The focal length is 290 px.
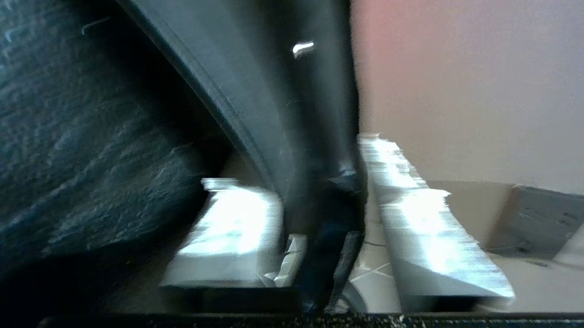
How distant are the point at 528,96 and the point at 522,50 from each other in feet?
0.192

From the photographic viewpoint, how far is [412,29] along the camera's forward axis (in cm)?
35.8

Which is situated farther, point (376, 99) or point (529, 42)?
point (376, 99)

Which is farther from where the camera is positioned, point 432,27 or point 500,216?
point 500,216

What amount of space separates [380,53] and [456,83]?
0.347 ft

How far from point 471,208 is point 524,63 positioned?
0.862 feet

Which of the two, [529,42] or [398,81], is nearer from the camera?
[529,42]

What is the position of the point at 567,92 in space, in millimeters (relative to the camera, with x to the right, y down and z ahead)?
(309, -80, 326)

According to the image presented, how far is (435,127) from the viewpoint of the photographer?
0.433 metres

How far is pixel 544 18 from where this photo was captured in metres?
0.293

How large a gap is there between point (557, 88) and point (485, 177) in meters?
0.161

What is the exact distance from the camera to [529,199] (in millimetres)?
433

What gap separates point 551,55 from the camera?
31.0 centimetres

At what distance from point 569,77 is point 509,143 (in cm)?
10.4

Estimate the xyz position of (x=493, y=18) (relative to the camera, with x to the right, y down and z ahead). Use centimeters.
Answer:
(21.7, -15.7, 31.2)

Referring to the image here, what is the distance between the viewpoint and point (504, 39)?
12.61 inches

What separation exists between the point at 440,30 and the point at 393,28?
0.183 feet

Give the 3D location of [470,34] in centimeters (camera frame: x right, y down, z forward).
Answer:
(20.4, -14.9, 33.2)

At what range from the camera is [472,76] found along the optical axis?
361 millimetres

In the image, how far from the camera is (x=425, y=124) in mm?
437

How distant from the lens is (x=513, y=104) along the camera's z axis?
1.181 feet
